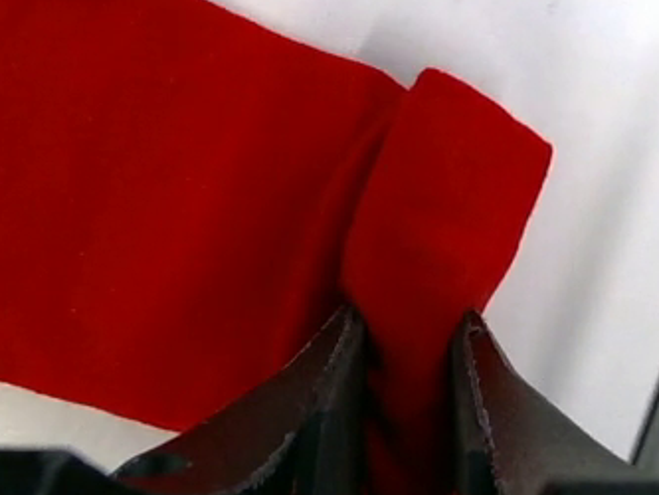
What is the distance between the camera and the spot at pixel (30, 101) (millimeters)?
The distance between the lens and the spot at pixel (30, 101) is 146 millimetres.
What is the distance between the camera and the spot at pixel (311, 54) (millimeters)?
The distance between the lens and the spot at pixel (311, 54) is 155 millimetres.
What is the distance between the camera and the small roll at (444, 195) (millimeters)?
The distance between the lens and the small roll at (444, 195) is 137 millimetres.
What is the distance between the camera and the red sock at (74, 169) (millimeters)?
The distance between the lens and the red sock at (74, 169) is 146 millimetres.
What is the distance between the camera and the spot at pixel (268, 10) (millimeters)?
The distance between the lens and the spot at pixel (268, 10) is 162 millimetres.
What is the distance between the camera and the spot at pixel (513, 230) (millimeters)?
The distance between the lens and the spot at pixel (513, 230) is 142 millimetres.
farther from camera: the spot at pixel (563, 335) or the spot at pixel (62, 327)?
Of the spot at pixel (563, 335) and the spot at pixel (62, 327), the more distant from the viewpoint is the spot at pixel (563, 335).
